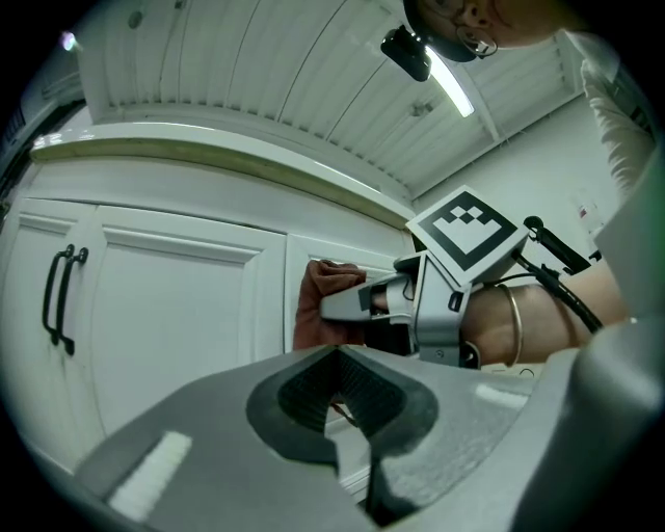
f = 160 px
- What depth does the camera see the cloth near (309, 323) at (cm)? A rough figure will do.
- 16 centimetres
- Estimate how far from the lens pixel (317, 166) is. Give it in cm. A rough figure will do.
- 25 centimetres
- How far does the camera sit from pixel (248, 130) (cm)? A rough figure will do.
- 152 centimetres
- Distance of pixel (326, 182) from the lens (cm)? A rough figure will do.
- 25 centimetres
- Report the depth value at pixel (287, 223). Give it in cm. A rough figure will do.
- 23 centimetres
